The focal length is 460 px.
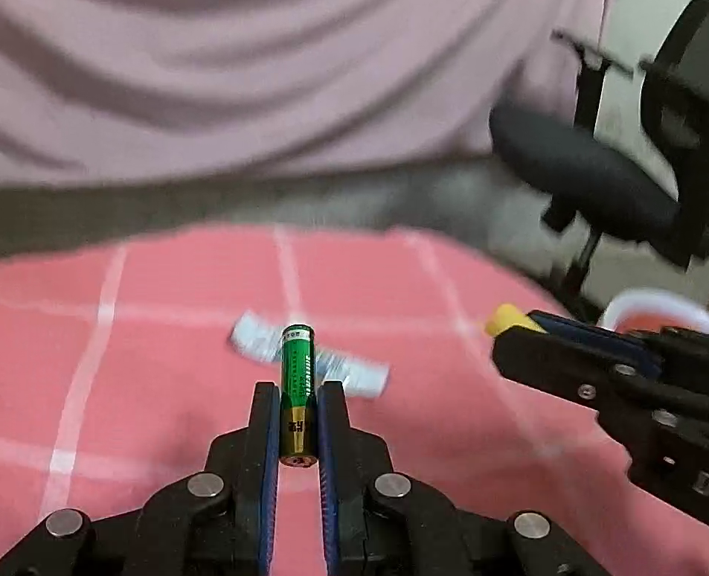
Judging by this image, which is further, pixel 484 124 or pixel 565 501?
pixel 484 124

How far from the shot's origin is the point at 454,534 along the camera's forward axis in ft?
0.22

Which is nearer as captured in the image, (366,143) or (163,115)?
(163,115)

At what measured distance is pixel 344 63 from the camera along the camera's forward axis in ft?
2.92

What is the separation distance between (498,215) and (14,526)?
1376mm

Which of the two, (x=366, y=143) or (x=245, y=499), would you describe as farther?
(x=366, y=143)

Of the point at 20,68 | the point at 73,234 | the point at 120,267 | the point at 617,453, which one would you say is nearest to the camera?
the point at 617,453

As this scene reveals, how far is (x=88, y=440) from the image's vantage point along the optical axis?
0.15m

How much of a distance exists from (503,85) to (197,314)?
1.04m

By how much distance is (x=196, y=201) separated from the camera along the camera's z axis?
1059 millimetres

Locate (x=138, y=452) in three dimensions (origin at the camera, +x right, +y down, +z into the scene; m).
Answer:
(-0.081, 0.063, 0.152)

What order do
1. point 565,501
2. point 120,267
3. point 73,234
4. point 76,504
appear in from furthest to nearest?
1. point 73,234
2. point 120,267
3. point 565,501
4. point 76,504

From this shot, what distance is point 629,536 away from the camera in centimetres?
15.7

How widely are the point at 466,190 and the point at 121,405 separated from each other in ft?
3.93

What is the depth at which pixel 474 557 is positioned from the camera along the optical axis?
0.06 m

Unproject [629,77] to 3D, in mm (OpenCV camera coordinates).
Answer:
(679, -488, 865)

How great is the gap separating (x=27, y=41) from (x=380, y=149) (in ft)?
2.69

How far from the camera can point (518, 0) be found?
2.914 ft

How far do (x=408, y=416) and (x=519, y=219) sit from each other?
1.29 m

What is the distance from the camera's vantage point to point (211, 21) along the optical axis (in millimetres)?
756

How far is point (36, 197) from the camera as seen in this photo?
903 millimetres

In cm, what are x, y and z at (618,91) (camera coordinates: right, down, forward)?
(84.6, -59.6, 115.7)

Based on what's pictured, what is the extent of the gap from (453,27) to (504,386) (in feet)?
3.05
